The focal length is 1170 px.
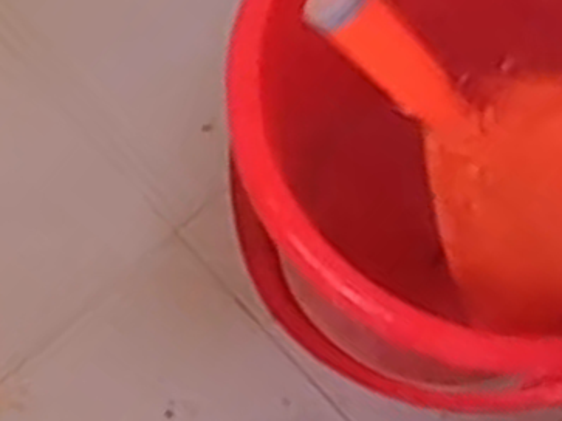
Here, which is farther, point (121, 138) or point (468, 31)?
point (121, 138)

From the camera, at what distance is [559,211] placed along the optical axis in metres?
0.67

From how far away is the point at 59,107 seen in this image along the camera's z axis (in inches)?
37.15

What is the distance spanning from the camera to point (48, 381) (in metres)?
0.88

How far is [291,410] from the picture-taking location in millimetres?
877

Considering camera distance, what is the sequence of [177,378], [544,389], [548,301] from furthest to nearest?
1. [177,378]
2. [548,301]
3. [544,389]

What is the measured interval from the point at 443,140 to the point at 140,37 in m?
0.38

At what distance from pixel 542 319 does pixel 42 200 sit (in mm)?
431

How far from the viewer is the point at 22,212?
921mm

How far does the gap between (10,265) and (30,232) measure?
3.0 centimetres

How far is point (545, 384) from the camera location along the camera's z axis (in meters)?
0.60

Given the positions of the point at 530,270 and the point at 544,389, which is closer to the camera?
the point at 544,389

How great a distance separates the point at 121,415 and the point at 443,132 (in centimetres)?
35.9

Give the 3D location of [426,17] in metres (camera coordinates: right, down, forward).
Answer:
(0.087, -0.116, 0.701)

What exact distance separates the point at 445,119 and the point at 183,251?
1.021 feet

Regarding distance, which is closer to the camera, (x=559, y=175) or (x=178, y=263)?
(x=559, y=175)

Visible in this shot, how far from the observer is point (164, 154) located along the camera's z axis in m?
0.93

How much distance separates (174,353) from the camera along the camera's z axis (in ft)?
2.92

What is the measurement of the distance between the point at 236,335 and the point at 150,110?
19.6 centimetres

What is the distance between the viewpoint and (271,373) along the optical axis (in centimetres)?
88.2

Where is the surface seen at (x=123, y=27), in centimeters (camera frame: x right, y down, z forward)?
(-13.1, -15.2, 96.6)

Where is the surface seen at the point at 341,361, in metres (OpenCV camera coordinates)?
(0.036, 0.089, 0.691)

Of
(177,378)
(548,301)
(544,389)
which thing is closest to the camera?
(544,389)
